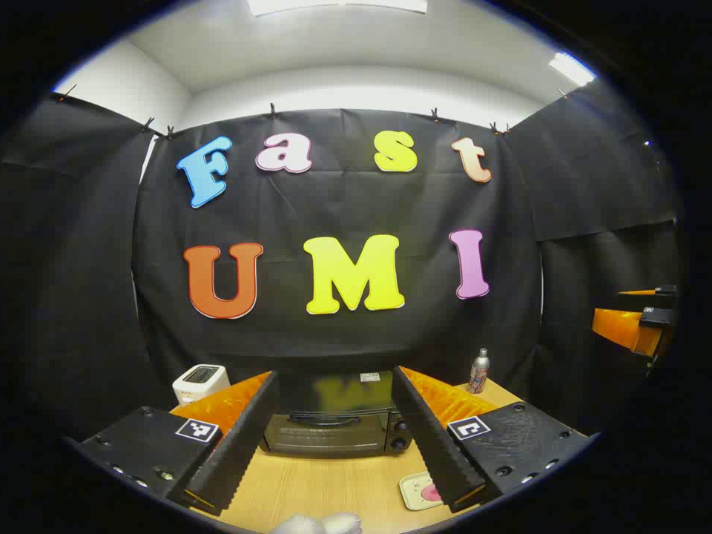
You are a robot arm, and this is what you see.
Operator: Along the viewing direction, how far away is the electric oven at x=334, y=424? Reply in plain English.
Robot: From the lens, the electric oven at x=334, y=424 is about 32.0 centimetres away.
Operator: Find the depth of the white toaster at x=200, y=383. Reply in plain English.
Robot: The depth at the white toaster at x=200, y=383 is 44.7 centimetres.
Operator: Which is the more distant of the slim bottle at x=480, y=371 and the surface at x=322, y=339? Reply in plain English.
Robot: Comparing the surface at x=322, y=339 and the slim bottle at x=480, y=371, the more distant object is the surface at x=322, y=339.
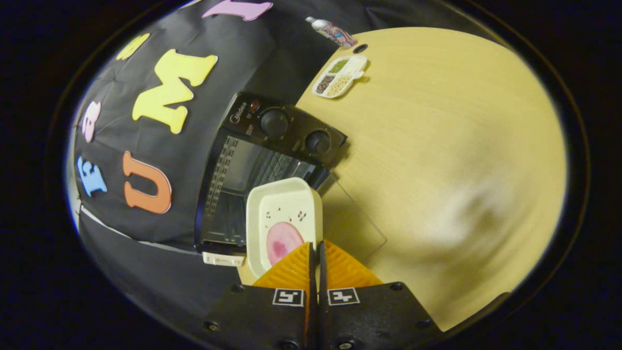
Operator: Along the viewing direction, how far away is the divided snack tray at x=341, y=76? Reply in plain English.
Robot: From the lens, the divided snack tray at x=341, y=76 is about 32.8 centimetres away.
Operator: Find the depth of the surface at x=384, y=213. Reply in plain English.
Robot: The depth at the surface at x=384, y=213 is 19.6 centimetres.
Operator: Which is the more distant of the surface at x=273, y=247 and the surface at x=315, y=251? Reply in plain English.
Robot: Comparing the surface at x=315, y=251 and the surface at x=273, y=247, the more distant object is the surface at x=273, y=247.
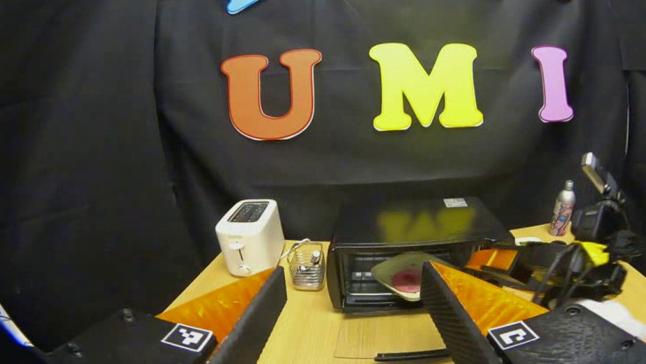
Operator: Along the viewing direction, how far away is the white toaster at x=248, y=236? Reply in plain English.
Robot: From the lens, the white toaster at x=248, y=236 is about 56.8 centimetres away.
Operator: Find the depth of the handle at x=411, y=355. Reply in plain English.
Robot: The depth at the handle at x=411, y=355 is 34.1 centimetres.
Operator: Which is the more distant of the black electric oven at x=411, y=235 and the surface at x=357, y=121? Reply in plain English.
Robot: Comparing the surface at x=357, y=121 and the black electric oven at x=411, y=235, the more distant object is the surface at x=357, y=121.
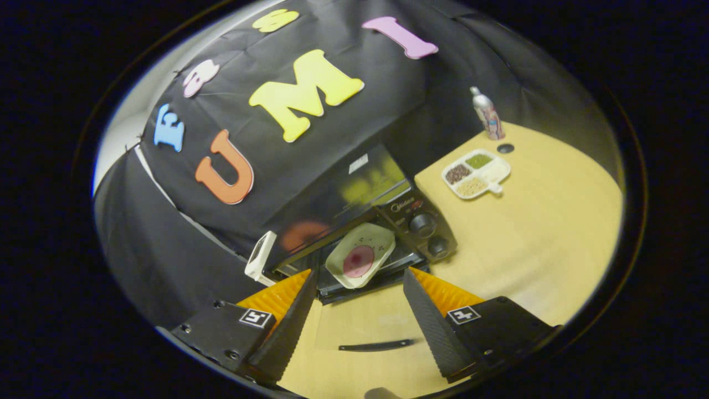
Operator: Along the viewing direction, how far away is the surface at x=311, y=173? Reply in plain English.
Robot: From the lens, the surface at x=311, y=173 is about 62.4 centimetres away.
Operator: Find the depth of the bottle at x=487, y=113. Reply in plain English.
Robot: The depth at the bottle at x=487, y=113 is 32.2 centimetres.
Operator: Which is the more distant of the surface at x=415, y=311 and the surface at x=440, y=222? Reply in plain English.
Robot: Comparing the surface at x=440, y=222 and the surface at x=415, y=311, the more distant object is the surface at x=440, y=222.
